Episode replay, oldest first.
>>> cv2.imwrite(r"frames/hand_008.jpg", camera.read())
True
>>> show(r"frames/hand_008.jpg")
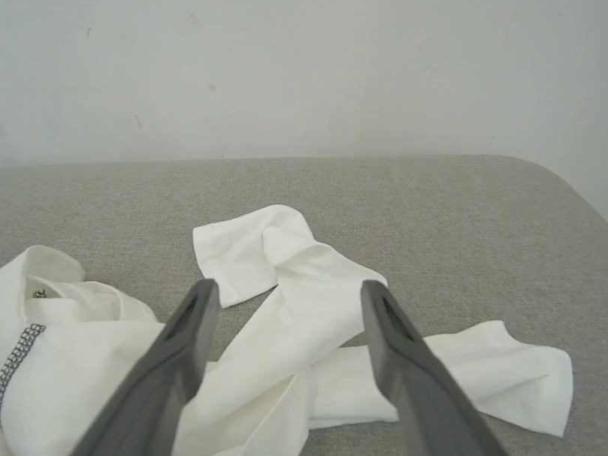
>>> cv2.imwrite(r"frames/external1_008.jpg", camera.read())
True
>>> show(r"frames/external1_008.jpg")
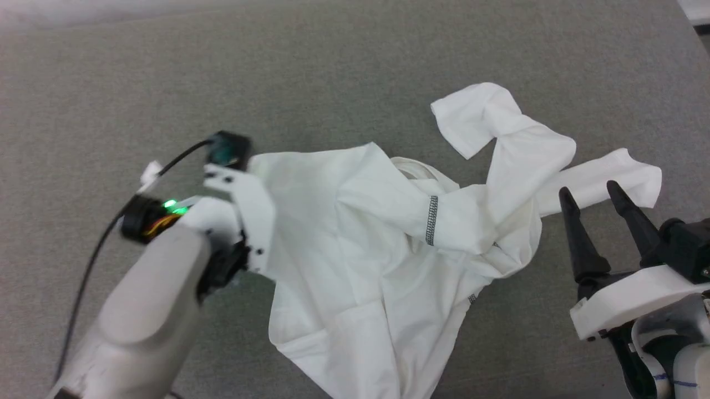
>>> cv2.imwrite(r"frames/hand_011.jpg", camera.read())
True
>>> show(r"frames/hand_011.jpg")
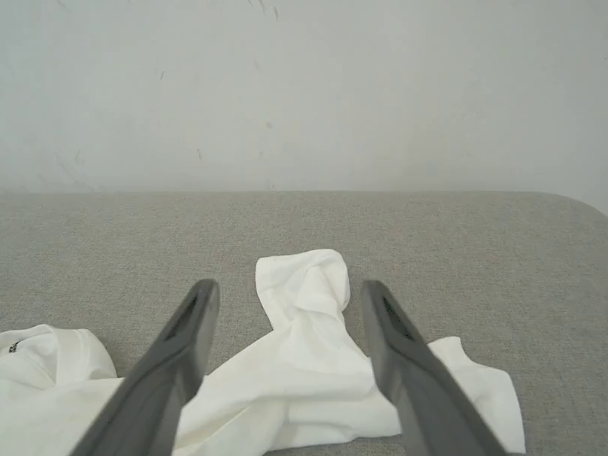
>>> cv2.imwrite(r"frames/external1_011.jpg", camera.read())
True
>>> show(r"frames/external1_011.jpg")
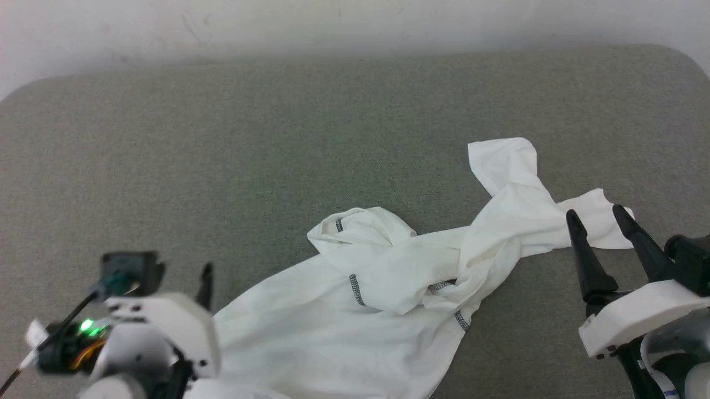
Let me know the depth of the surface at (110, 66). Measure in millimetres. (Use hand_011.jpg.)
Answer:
about 544 mm
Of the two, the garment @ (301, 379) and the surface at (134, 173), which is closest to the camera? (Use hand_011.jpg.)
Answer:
the garment @ (301, 379)
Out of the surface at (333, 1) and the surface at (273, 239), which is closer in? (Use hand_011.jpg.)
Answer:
the surface at (273, 239)
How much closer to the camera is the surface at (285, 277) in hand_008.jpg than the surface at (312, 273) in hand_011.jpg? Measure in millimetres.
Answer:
49 mm
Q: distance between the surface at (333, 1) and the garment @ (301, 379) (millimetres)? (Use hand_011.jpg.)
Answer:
about 457 mm
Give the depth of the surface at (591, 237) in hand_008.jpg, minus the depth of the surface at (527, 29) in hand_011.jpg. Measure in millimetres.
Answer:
-135 mm
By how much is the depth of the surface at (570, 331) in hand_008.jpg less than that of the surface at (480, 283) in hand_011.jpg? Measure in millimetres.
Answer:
82 mm
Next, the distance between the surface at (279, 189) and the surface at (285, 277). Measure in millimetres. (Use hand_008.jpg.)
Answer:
about 161 mm
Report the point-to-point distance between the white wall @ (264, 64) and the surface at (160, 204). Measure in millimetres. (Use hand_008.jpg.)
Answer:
about 267 mm
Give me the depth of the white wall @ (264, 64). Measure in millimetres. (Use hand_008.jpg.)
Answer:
about 518 mm
